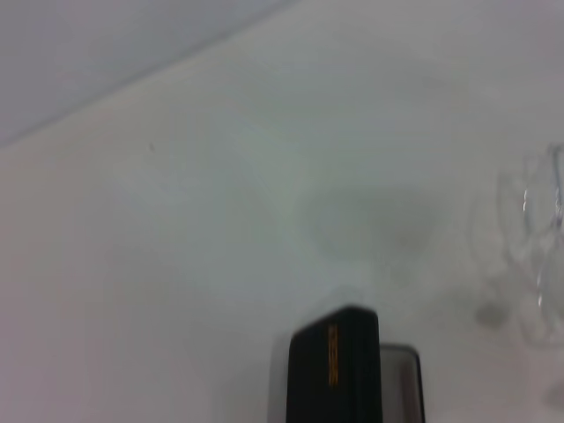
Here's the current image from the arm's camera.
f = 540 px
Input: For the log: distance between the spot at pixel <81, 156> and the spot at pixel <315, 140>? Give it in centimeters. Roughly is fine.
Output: Around 19 centimeters.
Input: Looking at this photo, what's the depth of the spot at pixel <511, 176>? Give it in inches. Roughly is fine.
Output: Roughly 17 inches.
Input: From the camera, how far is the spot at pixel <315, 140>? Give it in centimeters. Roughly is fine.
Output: It's 45 centimeters away.
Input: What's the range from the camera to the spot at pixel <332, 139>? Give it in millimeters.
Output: About 448 millimeters.
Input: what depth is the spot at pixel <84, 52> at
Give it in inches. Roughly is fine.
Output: I'd say 17 inches.
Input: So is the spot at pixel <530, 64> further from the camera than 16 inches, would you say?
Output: Yes
